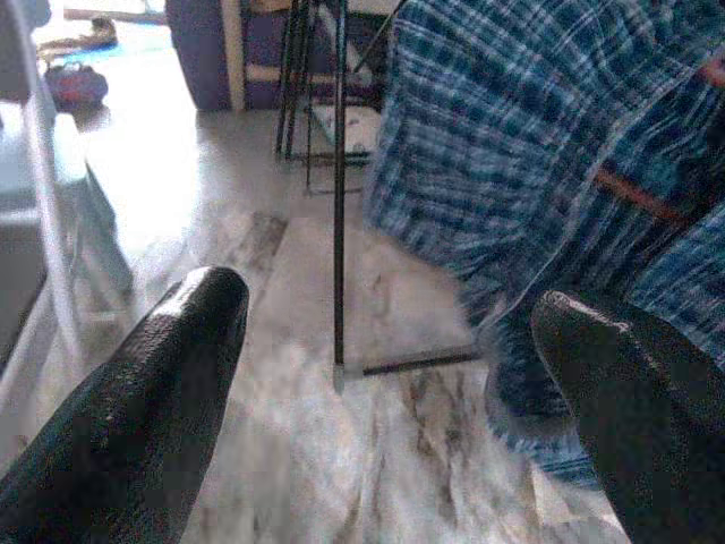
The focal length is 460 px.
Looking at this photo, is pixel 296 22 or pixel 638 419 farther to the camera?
pixel 296 22

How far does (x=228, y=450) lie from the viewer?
78.1 cm

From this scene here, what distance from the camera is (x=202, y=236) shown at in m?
1.13

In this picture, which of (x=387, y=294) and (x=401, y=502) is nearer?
(x=401, y=502)

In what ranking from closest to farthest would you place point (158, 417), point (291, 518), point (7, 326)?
point (158, 417), point (7, 326), point (291, 518)

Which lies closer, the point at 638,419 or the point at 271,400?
the point at 638,419

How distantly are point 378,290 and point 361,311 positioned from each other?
7.7 cm

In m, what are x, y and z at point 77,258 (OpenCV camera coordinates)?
(-0.336, -0.015, 0.534)

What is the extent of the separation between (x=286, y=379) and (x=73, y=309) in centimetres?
45.1

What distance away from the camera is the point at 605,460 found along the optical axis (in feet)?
0.26

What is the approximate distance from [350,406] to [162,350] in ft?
2.75

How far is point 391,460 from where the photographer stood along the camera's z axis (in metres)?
0.81

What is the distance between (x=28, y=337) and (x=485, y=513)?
0.70 meters

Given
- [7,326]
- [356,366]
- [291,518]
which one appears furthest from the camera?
[356,366]

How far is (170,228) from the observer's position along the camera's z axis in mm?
1132

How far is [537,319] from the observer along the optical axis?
0.10 m

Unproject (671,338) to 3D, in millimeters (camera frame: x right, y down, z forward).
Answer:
(48, 10, 72)

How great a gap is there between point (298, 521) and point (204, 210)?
2.600ft

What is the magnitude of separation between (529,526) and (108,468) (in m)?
0.87

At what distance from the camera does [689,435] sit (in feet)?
0.20

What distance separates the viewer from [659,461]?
0.07 m

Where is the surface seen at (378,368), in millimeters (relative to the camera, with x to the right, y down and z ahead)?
(23, 191, 916)

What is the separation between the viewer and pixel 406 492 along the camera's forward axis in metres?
0.78
